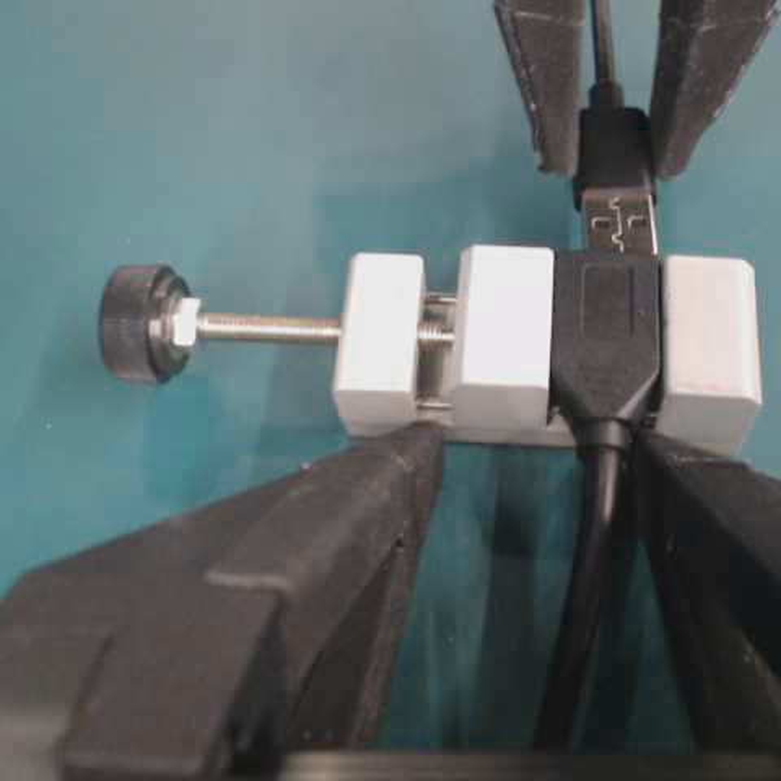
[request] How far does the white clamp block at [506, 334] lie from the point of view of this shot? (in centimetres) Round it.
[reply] The white clamp block at [506, 334] sits about 15 centimetres away.
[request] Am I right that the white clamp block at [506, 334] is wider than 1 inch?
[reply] Nope
